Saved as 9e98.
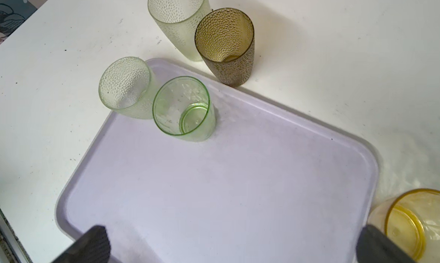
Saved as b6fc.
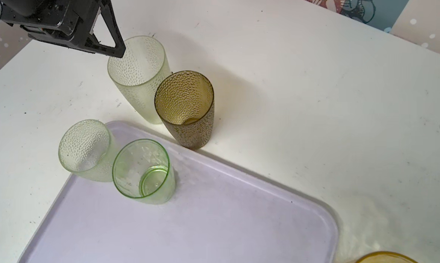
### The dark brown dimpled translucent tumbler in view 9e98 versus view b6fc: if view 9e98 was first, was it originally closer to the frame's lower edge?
no

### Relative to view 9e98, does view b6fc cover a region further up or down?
up

